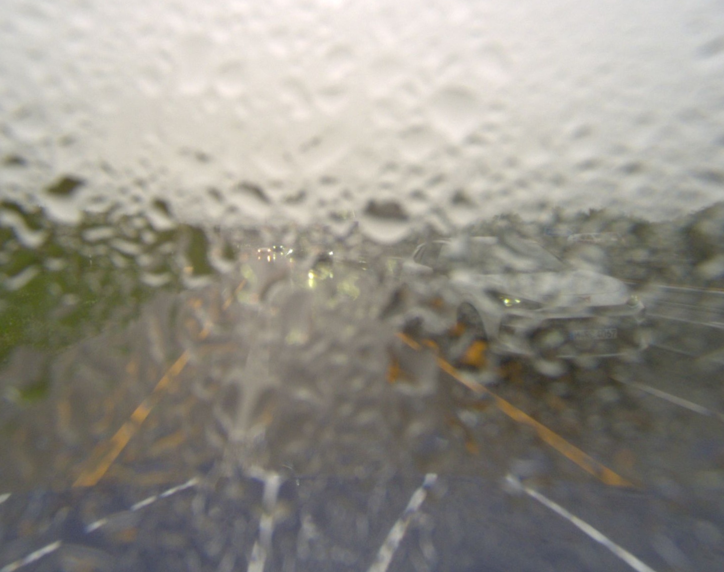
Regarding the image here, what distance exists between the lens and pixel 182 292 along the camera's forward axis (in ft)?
54.7

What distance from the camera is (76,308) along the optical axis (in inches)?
462

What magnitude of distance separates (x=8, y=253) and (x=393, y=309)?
141ft

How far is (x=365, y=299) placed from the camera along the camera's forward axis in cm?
1170

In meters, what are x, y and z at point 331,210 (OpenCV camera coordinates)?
(-4.21, -9.09, 54.34)

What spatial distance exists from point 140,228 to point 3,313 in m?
53.9

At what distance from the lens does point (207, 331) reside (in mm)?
8710

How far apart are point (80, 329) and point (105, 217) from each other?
55.2 meters

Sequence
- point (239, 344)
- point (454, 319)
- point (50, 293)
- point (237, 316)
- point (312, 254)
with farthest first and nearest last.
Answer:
point (312, 254) → point (50, 293) → point (237, 316) → point (239, 344) → point (454, 319)

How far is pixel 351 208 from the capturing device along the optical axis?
54694mm

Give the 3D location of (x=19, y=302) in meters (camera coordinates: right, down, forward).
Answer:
(-11.34, 0.61, 13.23)

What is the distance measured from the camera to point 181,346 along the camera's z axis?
750 centimetres

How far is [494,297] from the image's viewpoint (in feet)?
21.4

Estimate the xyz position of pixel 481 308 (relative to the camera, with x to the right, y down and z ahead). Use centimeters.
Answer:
(149, 27, 647)

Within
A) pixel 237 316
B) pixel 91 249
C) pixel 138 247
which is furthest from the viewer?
pixel 138 247

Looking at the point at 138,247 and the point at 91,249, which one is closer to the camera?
the point at 91,249

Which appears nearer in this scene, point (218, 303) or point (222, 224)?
point (218, 303)

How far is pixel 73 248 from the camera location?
1712 inches

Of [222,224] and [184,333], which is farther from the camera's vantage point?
[222,224]

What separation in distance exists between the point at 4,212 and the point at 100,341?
47.2m

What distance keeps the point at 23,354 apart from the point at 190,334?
2886 millimetres

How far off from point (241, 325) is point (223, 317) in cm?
122

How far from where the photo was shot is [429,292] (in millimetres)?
7449
